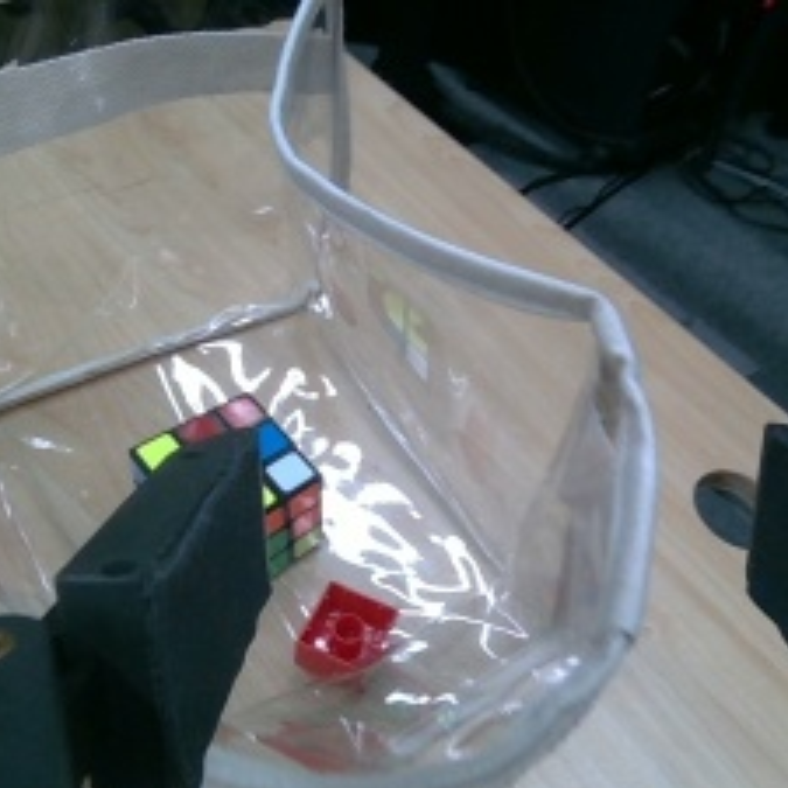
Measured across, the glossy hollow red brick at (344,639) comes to 31 mm.
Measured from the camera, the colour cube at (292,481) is 300 mm away.
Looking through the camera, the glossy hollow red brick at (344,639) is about 312 mm away.
